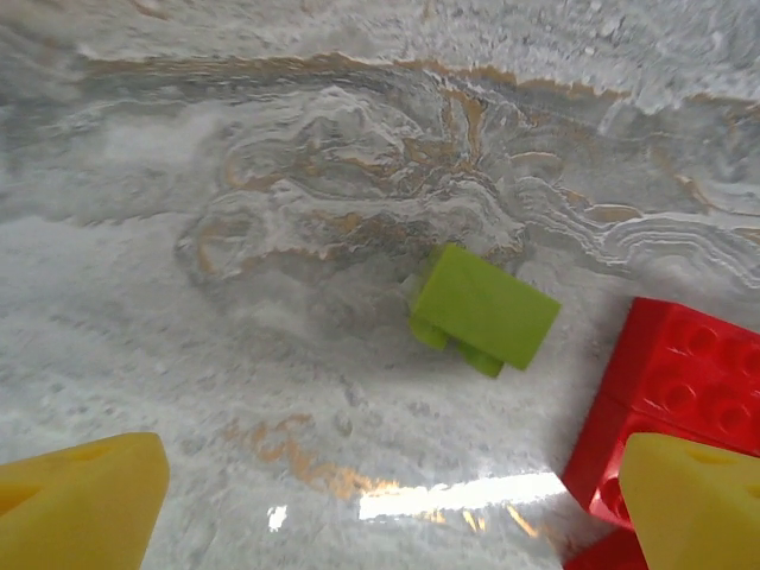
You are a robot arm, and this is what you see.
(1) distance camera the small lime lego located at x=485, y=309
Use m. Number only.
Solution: 0.112
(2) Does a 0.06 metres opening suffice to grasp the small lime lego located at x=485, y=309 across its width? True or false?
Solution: true
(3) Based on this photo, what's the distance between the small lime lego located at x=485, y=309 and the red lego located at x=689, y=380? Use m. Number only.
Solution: 0.064
